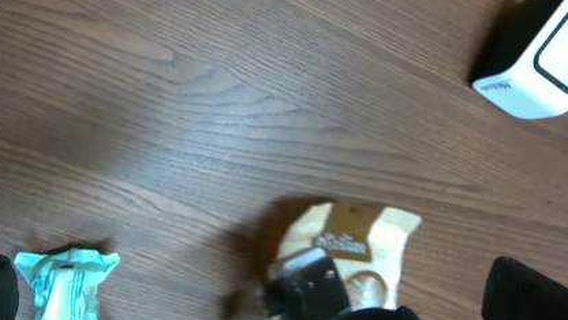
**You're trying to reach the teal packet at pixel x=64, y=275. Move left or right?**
Left

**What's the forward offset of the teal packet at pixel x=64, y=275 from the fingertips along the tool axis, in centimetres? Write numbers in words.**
Eighteen centimetres

